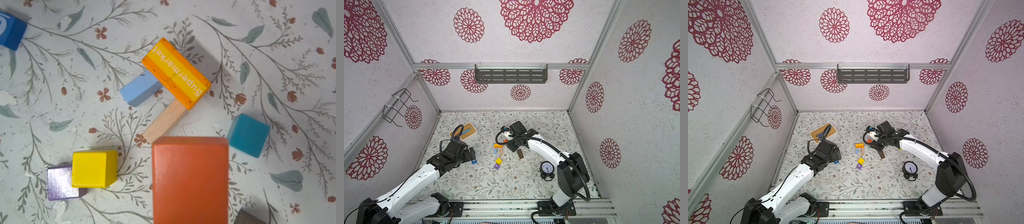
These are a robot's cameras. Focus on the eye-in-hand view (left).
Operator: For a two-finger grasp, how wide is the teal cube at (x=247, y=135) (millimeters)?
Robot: 33 millimeters
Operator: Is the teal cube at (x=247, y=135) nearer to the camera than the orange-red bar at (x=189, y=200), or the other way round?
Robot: The orange-red bar
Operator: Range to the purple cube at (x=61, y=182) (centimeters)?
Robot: 21 centimeters
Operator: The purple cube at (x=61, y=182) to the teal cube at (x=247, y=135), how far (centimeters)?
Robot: 18 centimeters
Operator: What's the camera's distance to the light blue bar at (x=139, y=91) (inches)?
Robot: 8 inches
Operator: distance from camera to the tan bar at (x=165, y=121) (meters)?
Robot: 0.20 meters
